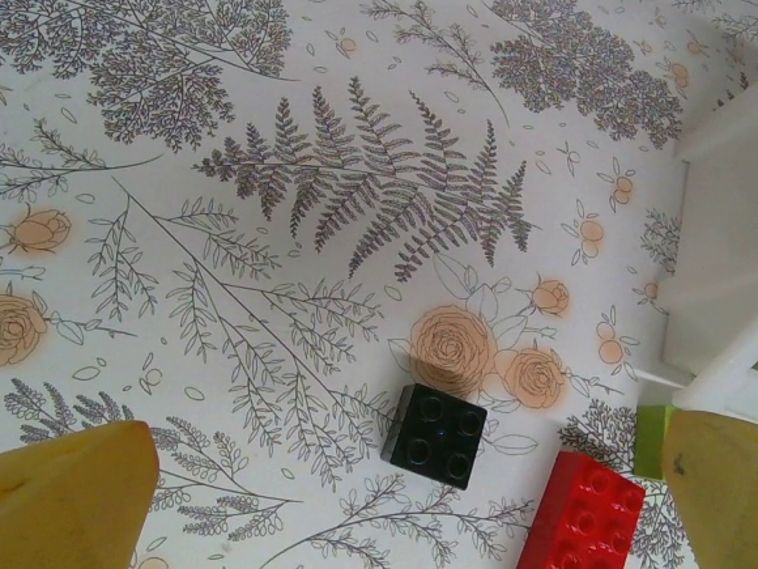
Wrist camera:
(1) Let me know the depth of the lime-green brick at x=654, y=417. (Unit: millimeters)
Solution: 227
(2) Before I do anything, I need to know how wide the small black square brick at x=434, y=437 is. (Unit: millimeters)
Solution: 34
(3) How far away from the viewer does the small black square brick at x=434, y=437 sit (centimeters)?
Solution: 19.3
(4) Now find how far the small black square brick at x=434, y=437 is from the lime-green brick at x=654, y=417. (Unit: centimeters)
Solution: 10.7
